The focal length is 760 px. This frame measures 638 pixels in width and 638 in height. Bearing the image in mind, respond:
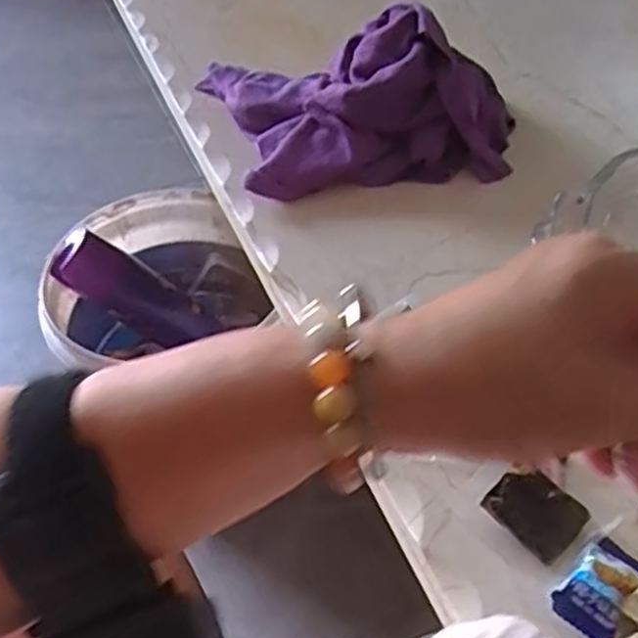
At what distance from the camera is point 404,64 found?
0.514 meters

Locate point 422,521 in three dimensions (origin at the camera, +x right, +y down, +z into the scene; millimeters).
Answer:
(50, 98, 373)

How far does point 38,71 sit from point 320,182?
112.3 centimetres

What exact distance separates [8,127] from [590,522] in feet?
4.121

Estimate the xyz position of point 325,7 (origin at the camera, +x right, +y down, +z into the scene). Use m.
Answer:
(0.006, -0.294, 0.718)

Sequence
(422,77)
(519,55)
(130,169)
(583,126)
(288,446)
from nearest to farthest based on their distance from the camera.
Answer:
(288,446) → (422,77) → (583,126) → (519,55) → (130,169)

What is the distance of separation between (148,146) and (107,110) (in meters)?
0.125

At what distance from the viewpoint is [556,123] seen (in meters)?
0.584

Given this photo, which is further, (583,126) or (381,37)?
(583,126)

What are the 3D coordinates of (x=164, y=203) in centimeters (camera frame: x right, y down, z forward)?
(-17.3, -13.0, 85.9)

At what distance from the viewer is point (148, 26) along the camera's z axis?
2.246ft

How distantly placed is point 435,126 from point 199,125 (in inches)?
7.38

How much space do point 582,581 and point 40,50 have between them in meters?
1.475

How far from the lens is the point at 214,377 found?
8.74 inches

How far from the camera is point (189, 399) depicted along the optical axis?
0.223 meters

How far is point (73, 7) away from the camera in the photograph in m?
1.582

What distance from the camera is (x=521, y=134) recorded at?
1.878 ft

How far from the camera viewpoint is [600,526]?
35.8 cm

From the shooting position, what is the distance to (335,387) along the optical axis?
0.209 meters

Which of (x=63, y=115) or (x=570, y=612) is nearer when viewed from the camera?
(x=570, y=612)

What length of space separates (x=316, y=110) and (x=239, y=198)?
82mm

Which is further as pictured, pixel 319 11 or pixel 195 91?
pixel 319 11

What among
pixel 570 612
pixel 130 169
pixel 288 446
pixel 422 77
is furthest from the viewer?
pixel 130 169
